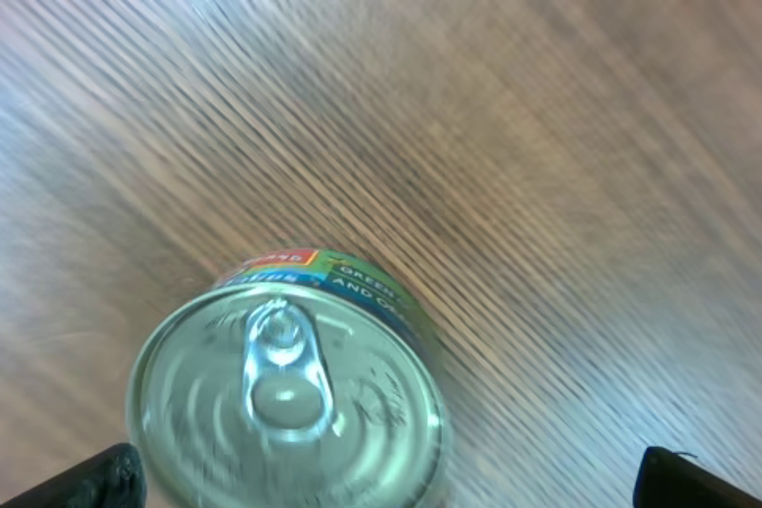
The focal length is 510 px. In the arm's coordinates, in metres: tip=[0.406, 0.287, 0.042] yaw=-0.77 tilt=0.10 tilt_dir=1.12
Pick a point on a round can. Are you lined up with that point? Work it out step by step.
Round can: at (291, 431)
Going straight down, the gripper lands at: (392, 402)
Error right in the image ≈ -0.024 m
Error up in the image ≈ -0.010 m
Image right, in the arm's axes = (cos(yaw), sin(yaw)) = (cos(-0.77), sin(-0.77)) = (0.718, -0.696)
Image up, in the arm's axes = (-sin(yaw), cos(yaw)) = (0.696, 0.718)
Move = error right · image right + error up · image up = -0.024 · (0.718, -0.696) + (-0.010) · (0.696, 0.718) = (-0.024, 0.010) m
New position = tip + move = (0.406, 0.287) + (-0.024, 0.010) = (0.382, 0.297) m
Length of the move = √((-0.024)² + 0.010²) = 0.026 m
Lined up (within 0.02 m)? 0.026 ≥ 0.02, so no
